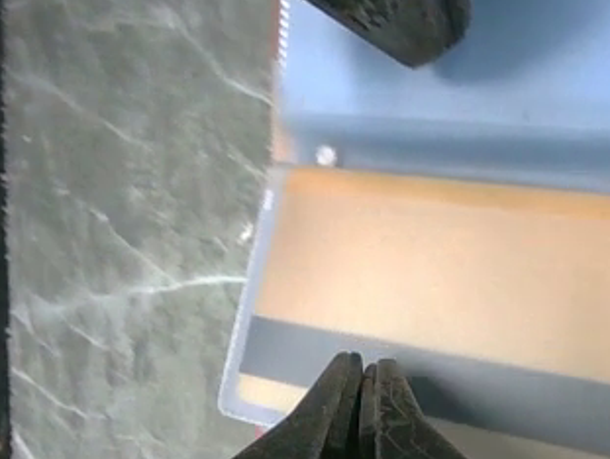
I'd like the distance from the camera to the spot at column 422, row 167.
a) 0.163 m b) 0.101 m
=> a
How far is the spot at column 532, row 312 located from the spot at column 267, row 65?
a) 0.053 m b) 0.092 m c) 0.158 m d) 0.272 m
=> b
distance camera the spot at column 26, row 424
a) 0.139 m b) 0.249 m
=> b
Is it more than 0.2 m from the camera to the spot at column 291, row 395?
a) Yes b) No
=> b
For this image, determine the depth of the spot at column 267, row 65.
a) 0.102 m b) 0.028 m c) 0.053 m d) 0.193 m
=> d
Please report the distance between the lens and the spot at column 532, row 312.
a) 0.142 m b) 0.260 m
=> a
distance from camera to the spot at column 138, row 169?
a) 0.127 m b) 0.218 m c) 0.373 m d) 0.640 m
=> b
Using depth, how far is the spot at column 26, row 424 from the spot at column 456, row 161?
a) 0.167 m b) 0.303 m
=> a
